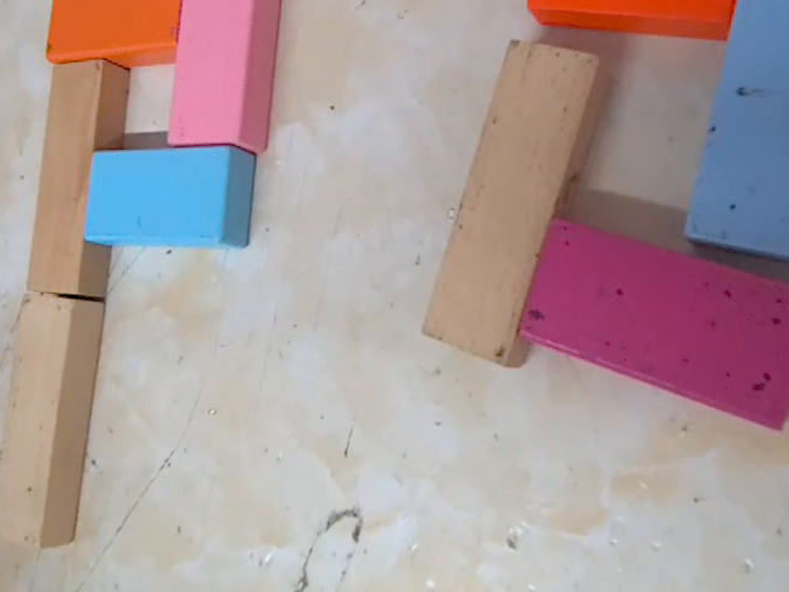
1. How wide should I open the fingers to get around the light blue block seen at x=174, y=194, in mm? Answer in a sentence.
The estimated width of the light blue block seen at x=174, y=194 is 29 mm.
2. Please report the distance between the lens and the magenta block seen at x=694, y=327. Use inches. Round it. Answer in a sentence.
The magenta block seen at x=694, y=327 appears at a camera distance of 7 in.
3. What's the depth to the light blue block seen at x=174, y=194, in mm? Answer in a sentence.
From the viewpoint of this photo, the light blue block seen at x=174, y=194 is 255 mm away.
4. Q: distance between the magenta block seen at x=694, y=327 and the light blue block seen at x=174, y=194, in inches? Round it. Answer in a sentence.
The segment joining the magenta block seen at x=694, y=327 and the light blue block seen at x=174, y=194 has a length of 6 in.
